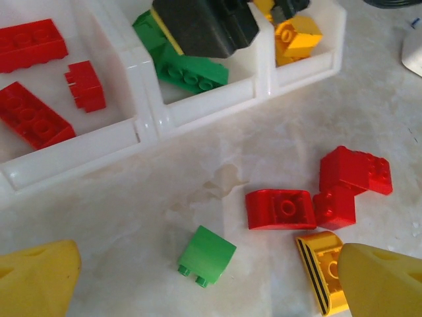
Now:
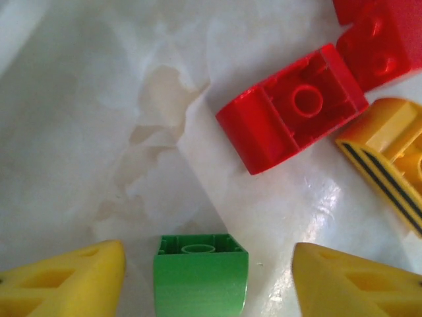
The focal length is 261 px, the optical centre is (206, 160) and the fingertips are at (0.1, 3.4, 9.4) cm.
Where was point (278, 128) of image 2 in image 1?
[270, 211]
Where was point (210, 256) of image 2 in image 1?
[218, 239]
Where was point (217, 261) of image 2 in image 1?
[219, 244]
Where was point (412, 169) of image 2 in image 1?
[325, 265]
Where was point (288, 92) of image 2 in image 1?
[281, 200]
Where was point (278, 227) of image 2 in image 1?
[249, 264]
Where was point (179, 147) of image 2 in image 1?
[222, 200]
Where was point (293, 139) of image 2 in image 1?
[275, 218]
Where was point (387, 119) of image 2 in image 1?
[323, 237]
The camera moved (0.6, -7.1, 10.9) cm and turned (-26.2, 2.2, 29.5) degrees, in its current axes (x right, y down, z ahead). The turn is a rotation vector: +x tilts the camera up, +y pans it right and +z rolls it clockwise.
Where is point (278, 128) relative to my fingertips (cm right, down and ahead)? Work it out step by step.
In image 1: (270, 211)
Lens distortion: small
With the camera's turn undone = (270, 211) rotated by (26.2, -2.2, -29.5) degrees = (248, 57)
Parallax in y = 57 - 128 = -71 px
Pixels from centre = 57 - 160 = -103 px
Depth = (focal length * move down - pixels from centre * move ahead) / parallax = (261 * (-7.1) - (-103) * 10.9) / (-71) = (-1853.1 - (-1122.7)) / (-71) = -730.4 / (-71) = 10.3 cm
Right of the camera = (x - centre x) * depth / focal length = (278 - 206) * 10.3 / 261 = 2.8 cm
Down from the camera = (y - centre y) * depth / focal length = (128 - 160) * 10.3 / 261 = -1.3 cm
Offset = (right, down, depth) - fingertips = (2.8, -1.3, 10.3) - (0.1, 3.4, 9.4) = (2.7, -4.7, 0.9) cm
Between the fingers? no
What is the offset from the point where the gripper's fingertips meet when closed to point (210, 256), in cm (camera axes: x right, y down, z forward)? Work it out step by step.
In image 1: (218, 239)
Lens distortion: small
With the camera's turn undone = (218, 239) rotated by (26.2, -2.2, -29.5) degrees = (214, 109)
Parallax in y = 109 - 256 = -147 px
Pixels from centre = 109 - 160 = -51 px
Depth = (focal length * move down - pixels from centre * move ahead) / parallax = (261 * (-7.1) - (-51) * 10.9) / (-147) = (-1853.1 - (-555.9)) / (-147) = -1297.2 / (-147) = 8.8 cm
Right of the camera = (x - centre x) * depth / focal length = (210 - 206) * 8.8 / 261 = 0.1 cm
Down from the camera = (y - centre y) * depth / focal length = (256 - 160) * 8.8 / 261 = 3.2 cm
Offset = (right, down, depth) - fingertips = (0.1, 3.2, 8.8) - (0.1, 3.4, 9.4) = (0.0, -0.2, -0.6) cm
Between the fingers? yes
